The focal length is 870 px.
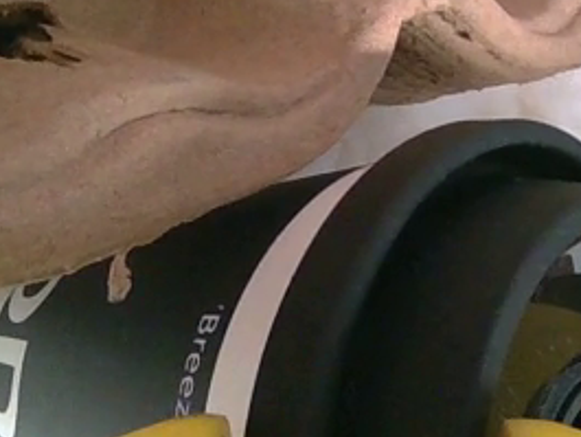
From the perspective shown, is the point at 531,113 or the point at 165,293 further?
the point at 531,113

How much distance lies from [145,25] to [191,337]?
5.9cm

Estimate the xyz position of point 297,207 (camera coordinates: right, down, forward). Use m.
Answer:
(0.001, -0.002, 0.118)

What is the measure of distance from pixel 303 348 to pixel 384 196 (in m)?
0.021

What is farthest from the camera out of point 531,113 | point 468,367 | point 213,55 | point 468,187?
point 531,113

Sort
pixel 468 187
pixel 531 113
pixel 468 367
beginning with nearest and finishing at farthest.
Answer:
pixel 468 367
pixel 468 187
pixel 531 113

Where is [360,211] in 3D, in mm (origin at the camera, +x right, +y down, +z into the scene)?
(8, -1, 103)

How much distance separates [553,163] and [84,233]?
0.220 ft

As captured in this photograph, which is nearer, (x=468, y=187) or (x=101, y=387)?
(x=468, y=187)

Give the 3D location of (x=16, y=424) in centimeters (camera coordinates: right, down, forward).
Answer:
(-4.8, 3.6, 15.8)

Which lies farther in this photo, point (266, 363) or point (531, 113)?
point (531, 113)

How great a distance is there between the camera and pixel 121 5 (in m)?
0.147

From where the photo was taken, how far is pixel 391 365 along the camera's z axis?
0.313ft

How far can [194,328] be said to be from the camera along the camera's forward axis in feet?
0.382

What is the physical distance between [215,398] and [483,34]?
79mm

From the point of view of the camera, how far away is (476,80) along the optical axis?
165 millimetres

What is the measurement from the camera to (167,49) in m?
0.140

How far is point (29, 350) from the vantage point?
15.5 cm

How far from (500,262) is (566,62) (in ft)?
0.258

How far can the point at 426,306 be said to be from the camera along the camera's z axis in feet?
0.318

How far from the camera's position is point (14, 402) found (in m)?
0.158

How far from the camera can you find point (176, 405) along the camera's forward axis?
0.115m

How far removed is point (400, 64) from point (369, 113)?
95 mm
